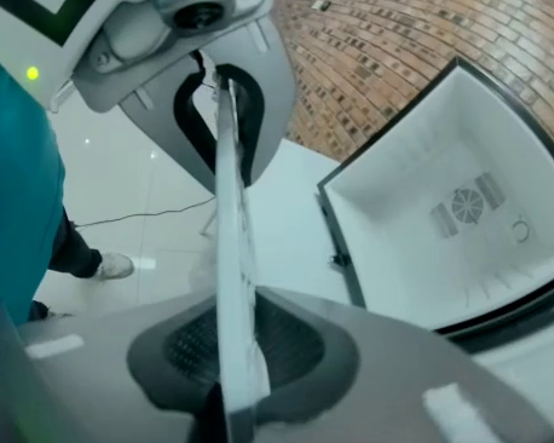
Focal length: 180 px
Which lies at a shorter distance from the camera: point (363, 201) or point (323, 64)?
point (363, 201)
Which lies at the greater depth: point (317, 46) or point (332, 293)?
Point (317, 46) is more distant.
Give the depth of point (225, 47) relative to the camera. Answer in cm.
Close to 6.1 cm.
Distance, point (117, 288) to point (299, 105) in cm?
155.0 cm
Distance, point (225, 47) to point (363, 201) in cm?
Somewhere around 57.6 cm.
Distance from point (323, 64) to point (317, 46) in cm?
Straight line: 22.8 cm.
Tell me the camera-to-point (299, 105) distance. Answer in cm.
Depth: 112.4 cm.
